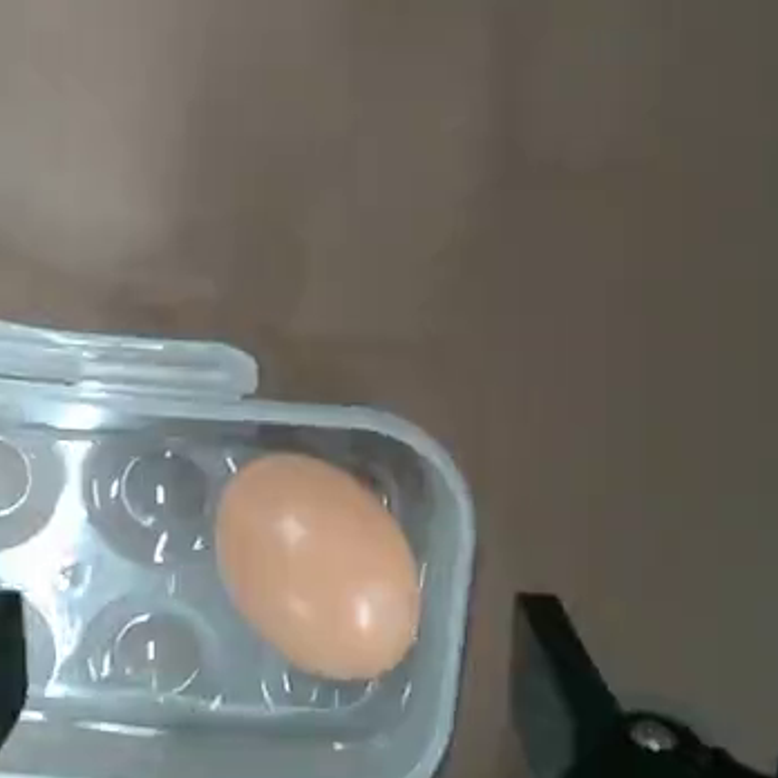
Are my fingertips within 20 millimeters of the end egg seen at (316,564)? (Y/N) N
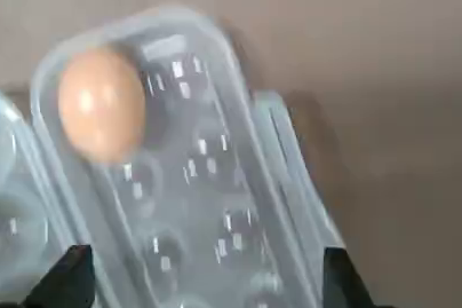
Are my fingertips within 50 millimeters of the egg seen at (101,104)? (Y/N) N
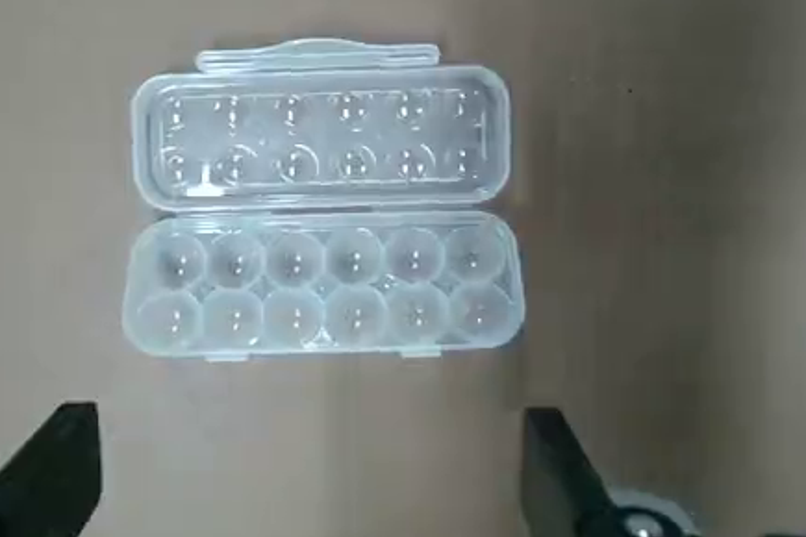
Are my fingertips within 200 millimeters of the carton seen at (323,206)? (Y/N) N
